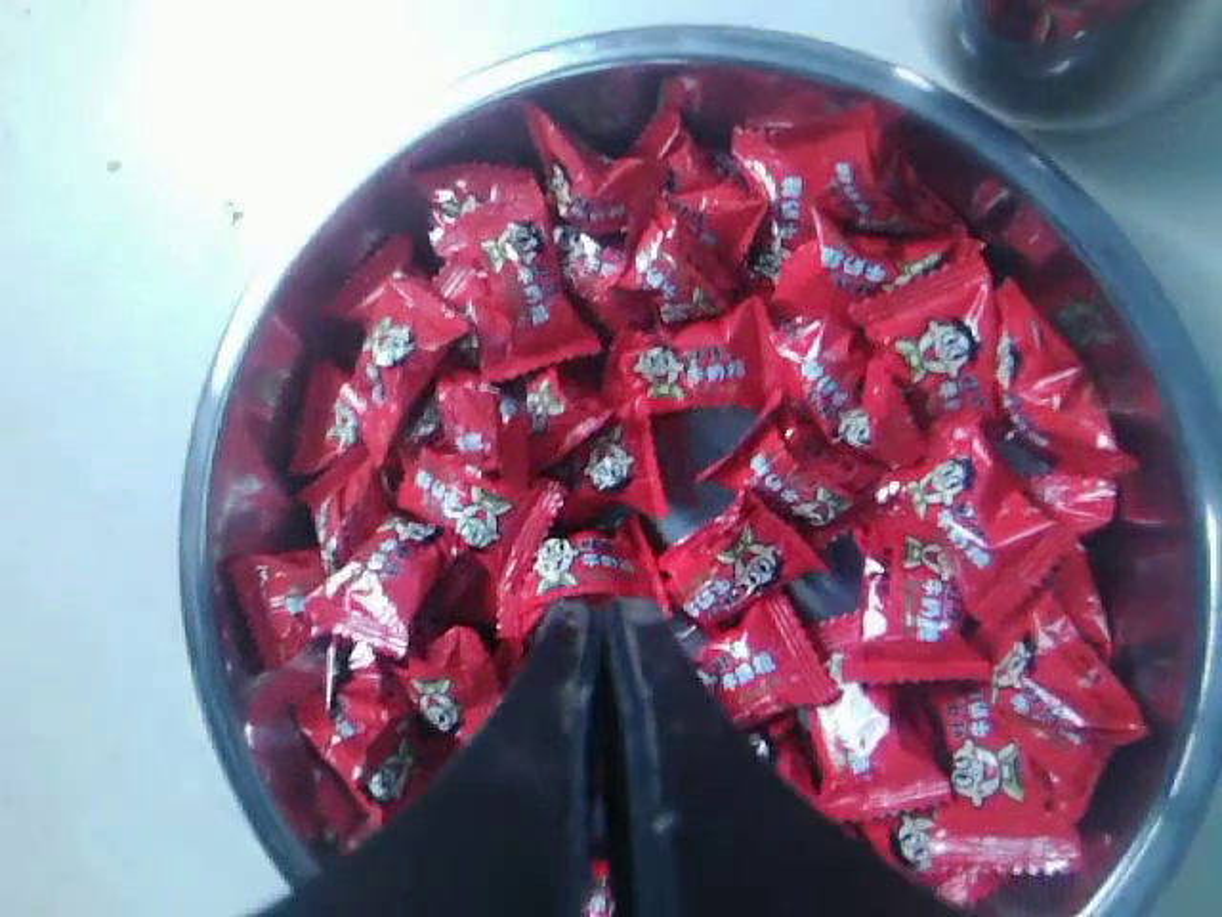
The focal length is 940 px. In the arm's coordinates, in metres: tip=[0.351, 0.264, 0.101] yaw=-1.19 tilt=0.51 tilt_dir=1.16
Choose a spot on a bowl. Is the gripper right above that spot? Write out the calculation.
Bowl: at (1156, 558)
Spot straight below the gripper: (758, 560)
Error right in the image ≈ 0.078 m
Error up in the image ≈ 0.006 m
Image right, in the arm's axes = (cos(yaw), sin(yaw)) = (cos(-1.19), sin(-1.19)) = (0.372, -0.928)
Image up, in the arm's axes = (-sin(yaw), cos(yaw)) = (0.928, 0.372)
Move = error right · image right + error up · image up = 0.078 · (0.372, -0.928) + 0.006 · (0.928, 0.372) = (0.035, -0.070) m
Goal = tip + move = (0.351, 0.264) + (0.035, -0.070) = (0.386, 0.194) m
Distance to move = √(0.035² + (-0.070)²) = 0.078 m
Lined up (within 0.02 m)? 0.078 ≥ 0.02, so no
